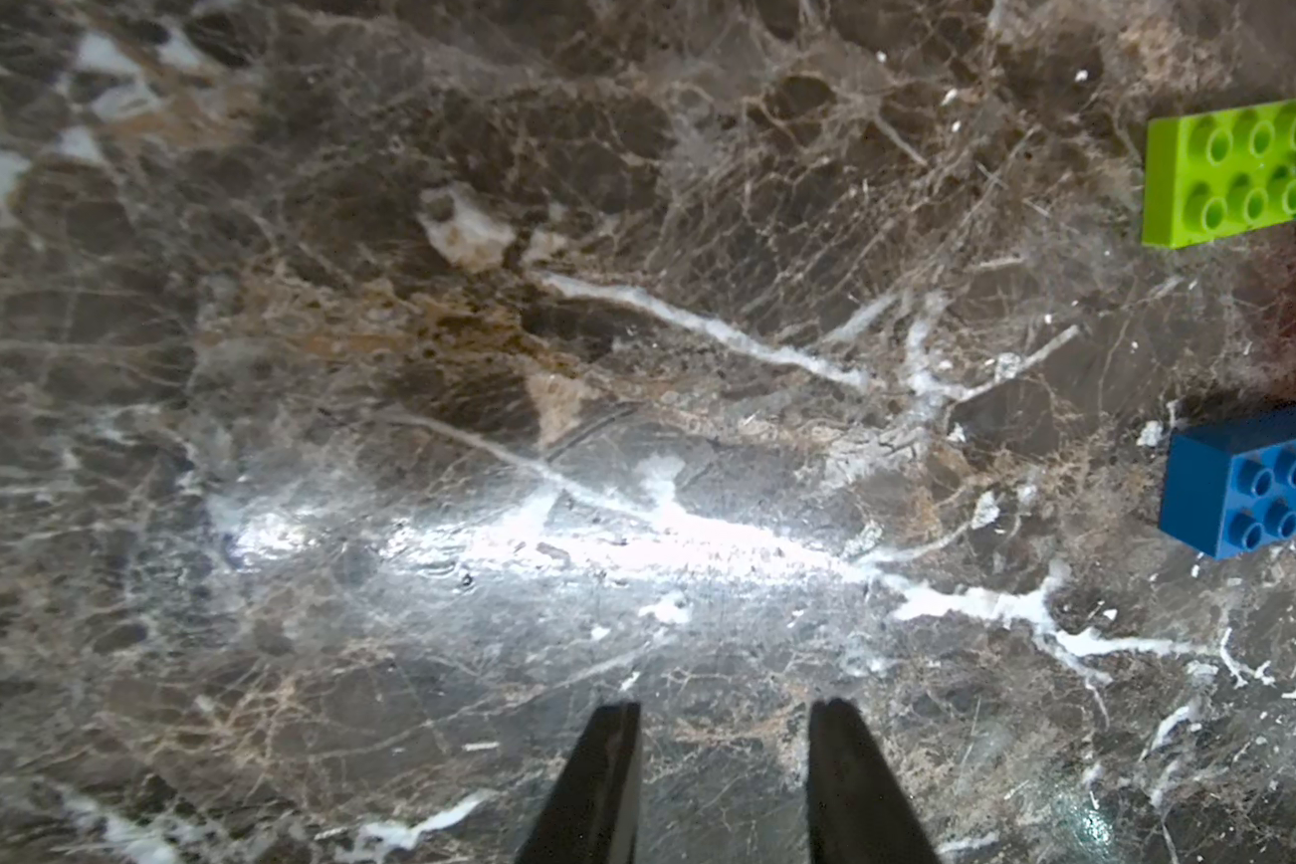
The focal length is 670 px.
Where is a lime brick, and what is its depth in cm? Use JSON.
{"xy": [1224, 187], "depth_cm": 18.0}
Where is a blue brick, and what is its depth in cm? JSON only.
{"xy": [1251, 473], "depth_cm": 19.3}
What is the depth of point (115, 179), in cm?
10.6
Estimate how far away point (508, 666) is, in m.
0.148
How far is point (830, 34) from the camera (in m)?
0.143
